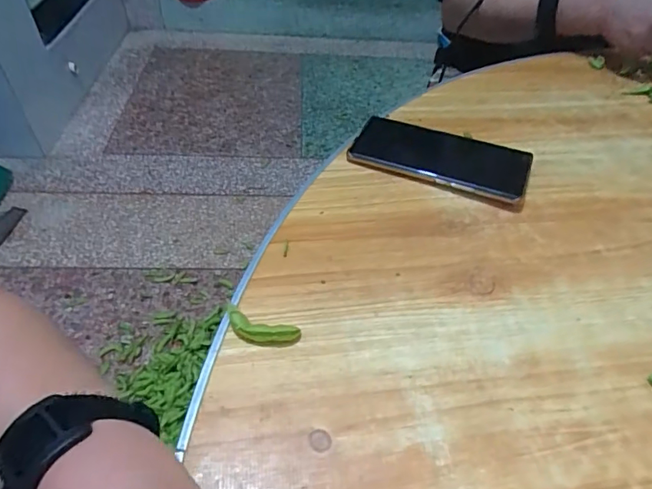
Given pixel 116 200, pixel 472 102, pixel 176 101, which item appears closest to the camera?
pixel 472 102

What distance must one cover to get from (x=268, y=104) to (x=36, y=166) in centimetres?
70.3

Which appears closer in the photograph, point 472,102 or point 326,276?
point 326,276

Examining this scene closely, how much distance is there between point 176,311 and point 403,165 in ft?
2.891

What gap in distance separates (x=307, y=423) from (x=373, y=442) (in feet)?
0.130

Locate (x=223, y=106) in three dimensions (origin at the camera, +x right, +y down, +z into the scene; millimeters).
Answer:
(-329, -445, 1494)

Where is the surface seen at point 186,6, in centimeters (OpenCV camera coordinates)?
(-43.5, -74.2, 143.9)

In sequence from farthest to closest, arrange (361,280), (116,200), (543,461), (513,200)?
(116,200)
(513,200)
(361,280)
(543,461)

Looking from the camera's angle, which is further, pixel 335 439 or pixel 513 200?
pixel 513 200

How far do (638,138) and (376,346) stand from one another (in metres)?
0.384

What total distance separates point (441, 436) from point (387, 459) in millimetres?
35

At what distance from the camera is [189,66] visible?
4.946 feet

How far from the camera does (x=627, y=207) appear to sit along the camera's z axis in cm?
41.1

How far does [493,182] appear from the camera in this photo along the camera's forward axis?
406 millimetres

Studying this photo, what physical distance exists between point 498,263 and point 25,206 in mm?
1345

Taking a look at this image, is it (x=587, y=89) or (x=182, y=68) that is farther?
(x=182, y=68)

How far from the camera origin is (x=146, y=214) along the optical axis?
1313 mm

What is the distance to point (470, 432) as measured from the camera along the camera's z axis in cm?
28.2

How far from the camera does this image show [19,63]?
4.298 ft

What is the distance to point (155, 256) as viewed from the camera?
125.8cm

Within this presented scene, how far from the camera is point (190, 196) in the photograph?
136.8 cm

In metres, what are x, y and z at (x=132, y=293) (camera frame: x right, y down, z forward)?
(-0.483, 0.122, 1.191)

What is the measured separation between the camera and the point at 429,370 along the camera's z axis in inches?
12.09
